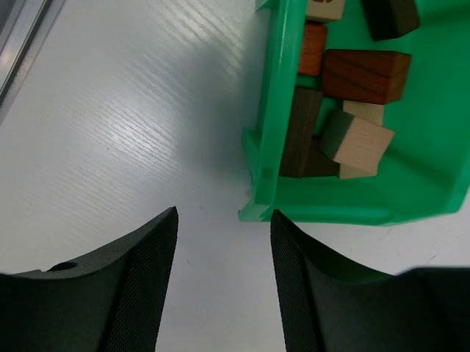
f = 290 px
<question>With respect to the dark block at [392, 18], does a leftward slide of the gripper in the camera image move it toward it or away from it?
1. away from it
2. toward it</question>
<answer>1. away from it</answer>
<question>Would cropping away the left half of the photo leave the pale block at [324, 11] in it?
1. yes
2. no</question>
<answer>1. yes</answer>
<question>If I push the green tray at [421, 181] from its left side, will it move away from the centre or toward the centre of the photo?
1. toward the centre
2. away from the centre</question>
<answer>2. away from the centre</answer>
